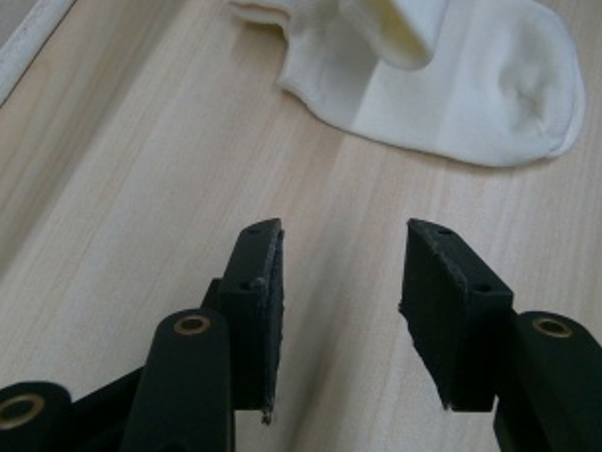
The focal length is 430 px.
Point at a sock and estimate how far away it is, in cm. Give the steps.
Pixel: (484, 110)
Endpoints: (280, 77), (579, 77)
Size in the image = 579 - 280 = 299 px
Real size ~ 12.5 cm
Depth = focal length * real size / size in the image = 430 * 12.5 / 299 = 18.0 cm
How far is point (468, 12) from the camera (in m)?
0.185
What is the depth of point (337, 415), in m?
0.134
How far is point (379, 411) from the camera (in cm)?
13.5
